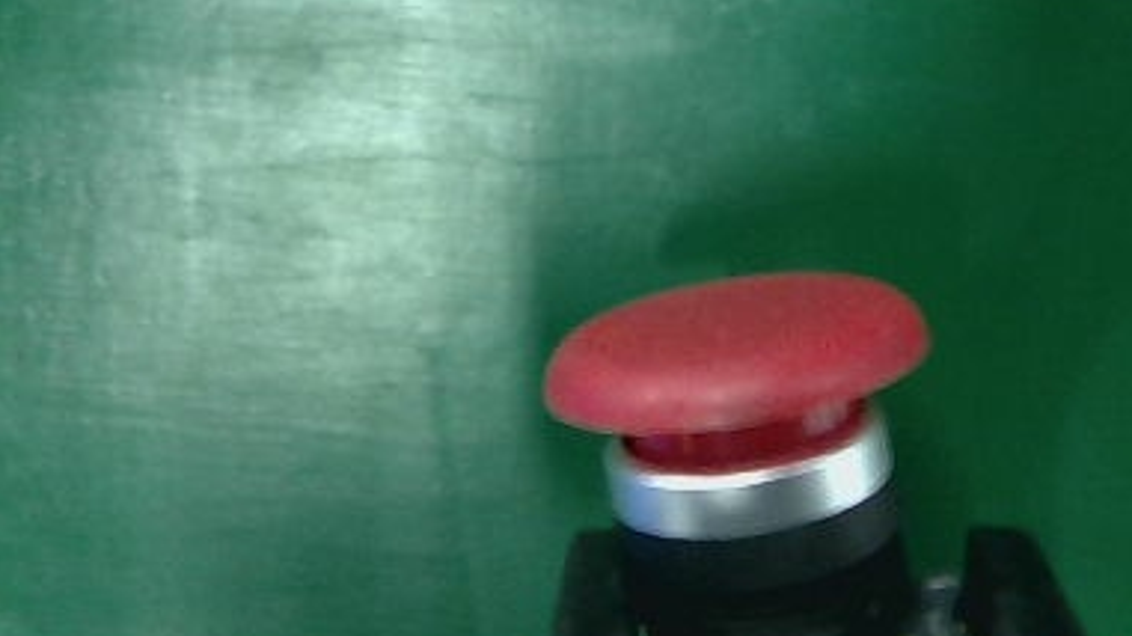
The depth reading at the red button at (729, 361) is 5 inches.
